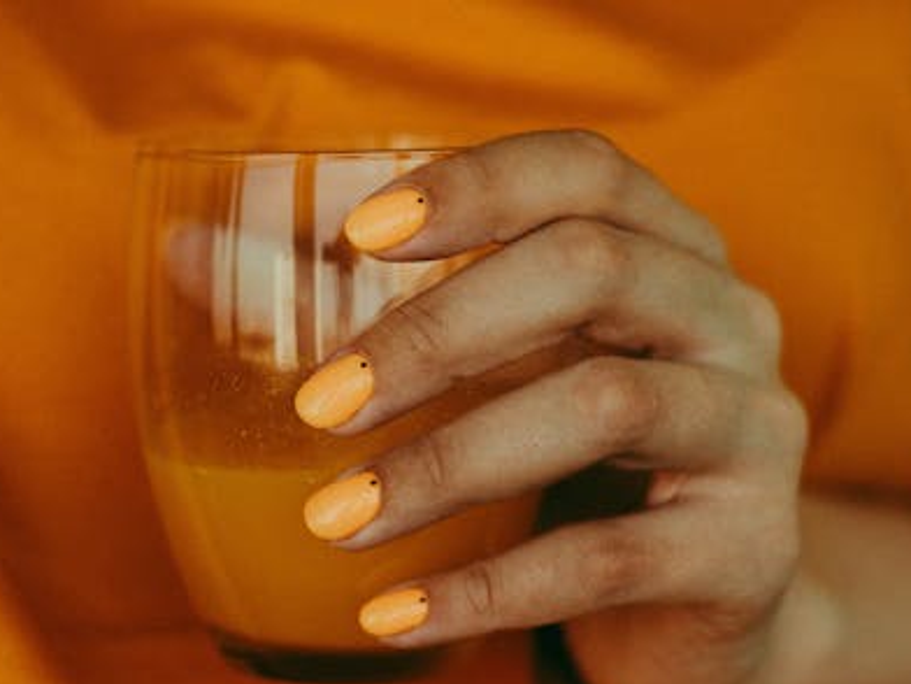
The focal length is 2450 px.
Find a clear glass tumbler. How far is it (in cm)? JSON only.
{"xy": [240, 385], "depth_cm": 42.5}
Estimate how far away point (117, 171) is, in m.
0.503
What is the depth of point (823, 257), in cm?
55.1
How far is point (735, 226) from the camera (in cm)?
55.4
